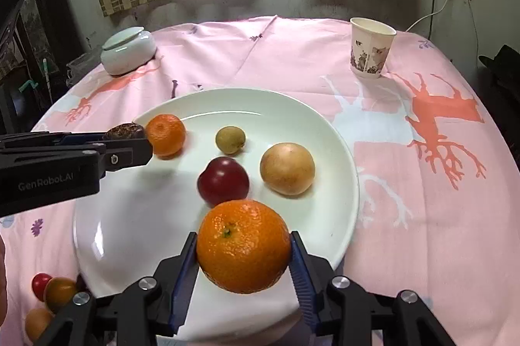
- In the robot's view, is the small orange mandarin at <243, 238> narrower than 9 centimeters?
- Yes
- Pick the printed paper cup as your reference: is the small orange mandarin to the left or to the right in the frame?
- Left
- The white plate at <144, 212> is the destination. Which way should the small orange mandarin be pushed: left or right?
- Left
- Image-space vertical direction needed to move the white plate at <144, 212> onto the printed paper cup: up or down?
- Up
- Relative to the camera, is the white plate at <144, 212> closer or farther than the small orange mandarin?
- Farther
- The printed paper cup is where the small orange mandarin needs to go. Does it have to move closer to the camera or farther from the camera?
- Farther
